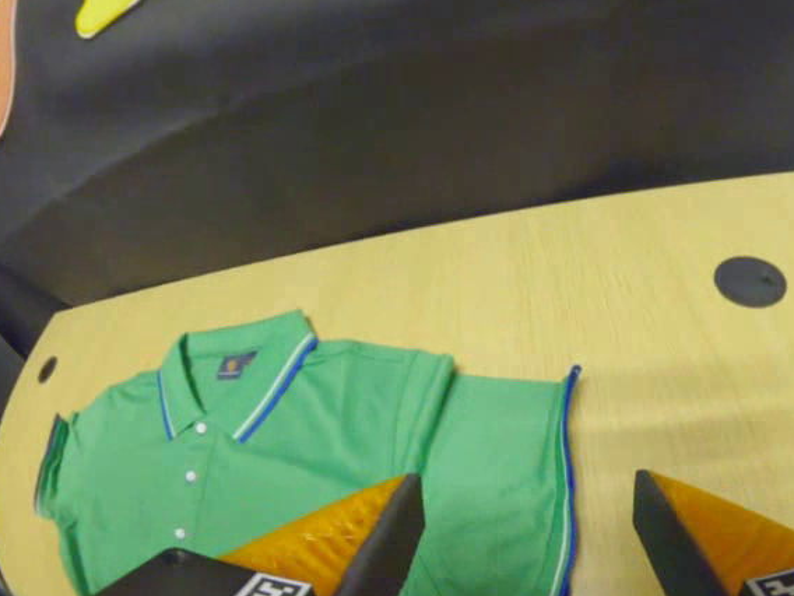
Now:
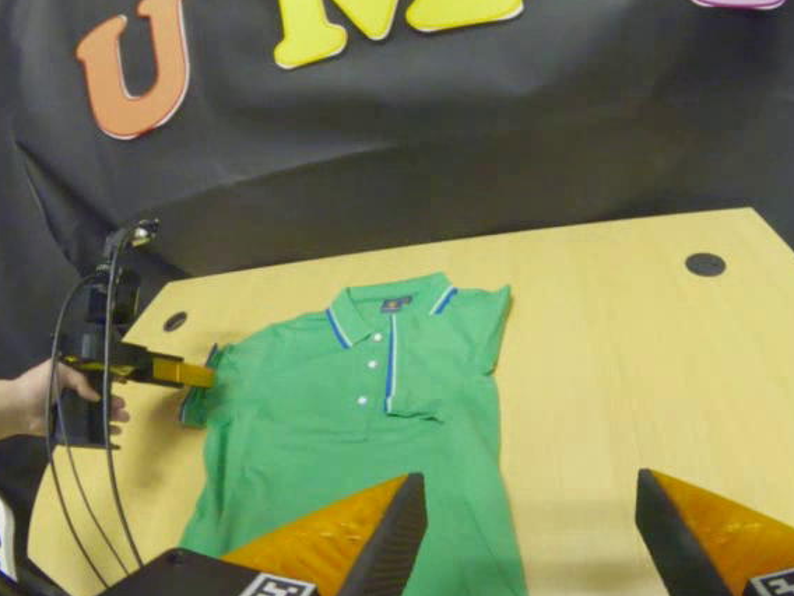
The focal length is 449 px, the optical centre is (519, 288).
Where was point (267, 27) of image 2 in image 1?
out of view
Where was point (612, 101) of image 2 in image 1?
out of view
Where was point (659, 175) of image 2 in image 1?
[655, 122]
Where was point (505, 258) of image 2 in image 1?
[407, 271]
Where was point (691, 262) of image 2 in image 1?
[720, 279]
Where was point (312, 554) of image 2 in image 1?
on the gripper
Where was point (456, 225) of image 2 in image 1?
[332, 223]
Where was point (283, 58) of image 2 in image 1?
[83, 25]
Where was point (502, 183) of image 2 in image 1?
[387, 151]
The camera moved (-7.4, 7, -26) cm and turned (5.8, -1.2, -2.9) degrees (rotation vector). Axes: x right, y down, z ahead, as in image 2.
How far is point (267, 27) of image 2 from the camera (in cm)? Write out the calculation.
Match in image 1: out of view, so can't triangulate
Depth by eye ≈ 45.4 cm
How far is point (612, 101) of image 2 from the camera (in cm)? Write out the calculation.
Match in image 1: out of view, so can't triangulate
Depth by eye ≈ 54.3 cm
